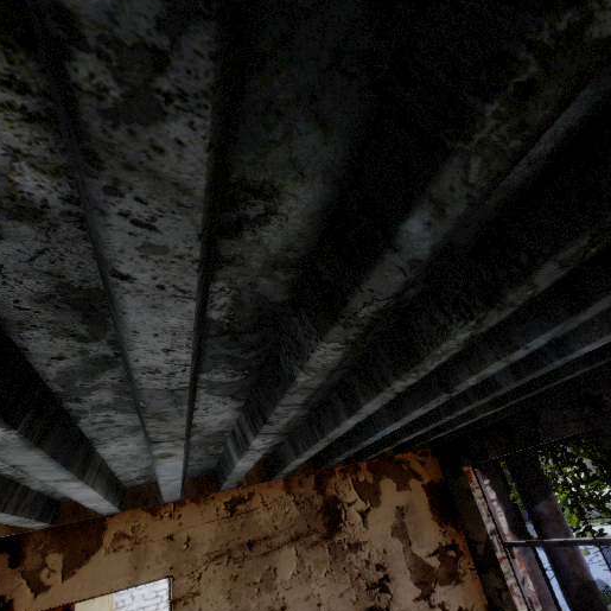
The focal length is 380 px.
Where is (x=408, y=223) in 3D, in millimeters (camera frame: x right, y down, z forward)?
(203, -161, 738)

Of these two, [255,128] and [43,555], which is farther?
[43,555]

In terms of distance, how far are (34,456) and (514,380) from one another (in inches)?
98.6

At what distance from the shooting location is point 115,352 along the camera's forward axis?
4.24ft

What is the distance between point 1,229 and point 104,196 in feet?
1.26

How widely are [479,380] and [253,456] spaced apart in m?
1.55

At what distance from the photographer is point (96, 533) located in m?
3.57

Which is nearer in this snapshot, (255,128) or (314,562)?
(255,128)

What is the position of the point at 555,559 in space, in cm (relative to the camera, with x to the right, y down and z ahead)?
(444, 449, 662)

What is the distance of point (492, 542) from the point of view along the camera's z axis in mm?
4048

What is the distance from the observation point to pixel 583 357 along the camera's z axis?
2416 millimetres

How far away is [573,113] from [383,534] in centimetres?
453

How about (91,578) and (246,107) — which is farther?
(91,578)

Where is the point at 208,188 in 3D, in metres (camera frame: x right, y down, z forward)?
(-0.15, -0.19, 0.60)

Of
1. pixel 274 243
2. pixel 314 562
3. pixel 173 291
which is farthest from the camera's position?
pixel 314 562

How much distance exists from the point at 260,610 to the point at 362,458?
1.70 metres

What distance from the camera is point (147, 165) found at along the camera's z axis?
0.51 m

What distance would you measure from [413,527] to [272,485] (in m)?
1.71

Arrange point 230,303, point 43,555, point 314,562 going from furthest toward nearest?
point 314,562, point 43,555, point 230,303

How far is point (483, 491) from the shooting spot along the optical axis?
14.1 feet

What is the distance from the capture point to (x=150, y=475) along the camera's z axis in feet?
10.7

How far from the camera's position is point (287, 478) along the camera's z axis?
425cm

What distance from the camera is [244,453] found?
246 centimetres
